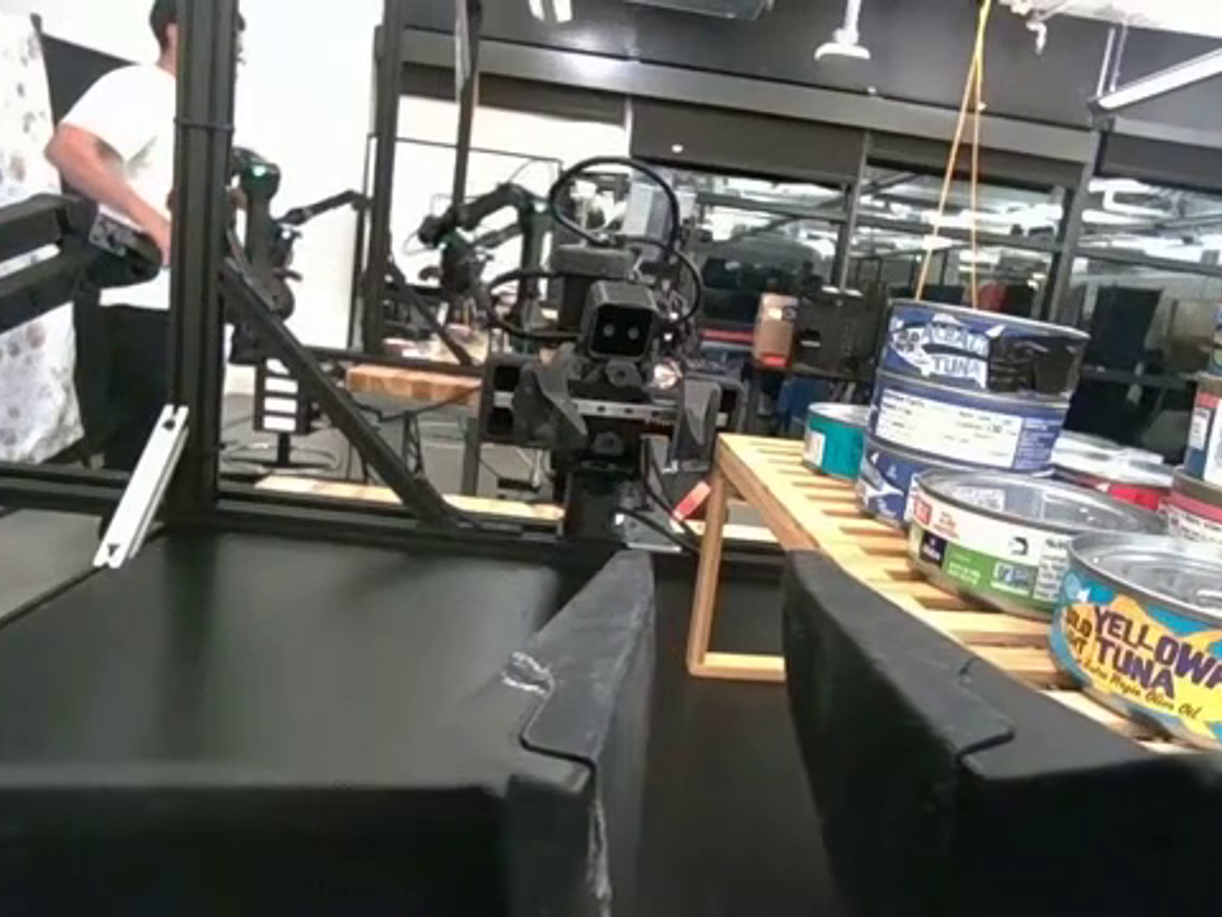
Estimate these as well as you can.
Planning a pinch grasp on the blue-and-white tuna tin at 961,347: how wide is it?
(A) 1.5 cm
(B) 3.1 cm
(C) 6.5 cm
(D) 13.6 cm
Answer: B
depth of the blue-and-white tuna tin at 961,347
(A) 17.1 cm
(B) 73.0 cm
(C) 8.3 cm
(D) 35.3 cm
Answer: D
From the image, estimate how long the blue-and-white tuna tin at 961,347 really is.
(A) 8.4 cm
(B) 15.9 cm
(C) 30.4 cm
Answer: A
